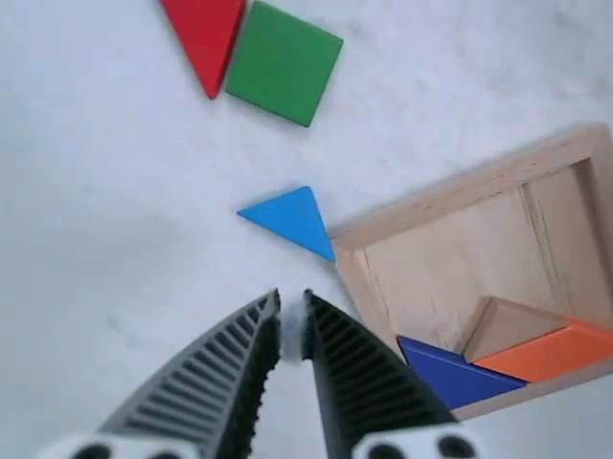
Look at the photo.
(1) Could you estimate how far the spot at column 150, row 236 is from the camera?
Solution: Approximately 20.2 cm.
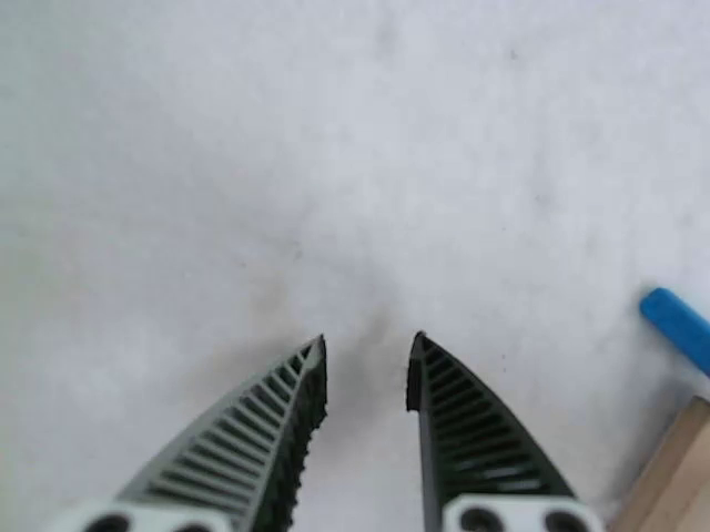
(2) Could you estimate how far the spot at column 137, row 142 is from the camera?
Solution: Approximately 12.0 cm.
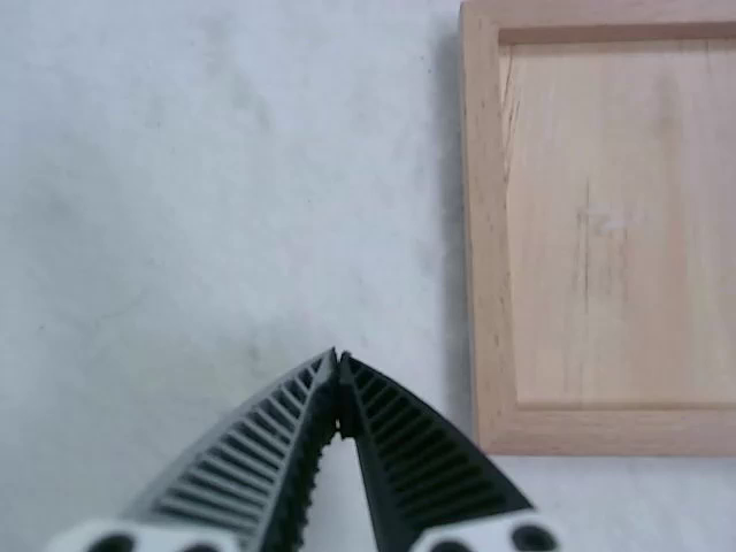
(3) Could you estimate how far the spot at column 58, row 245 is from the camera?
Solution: Approximately 15.3 cm.
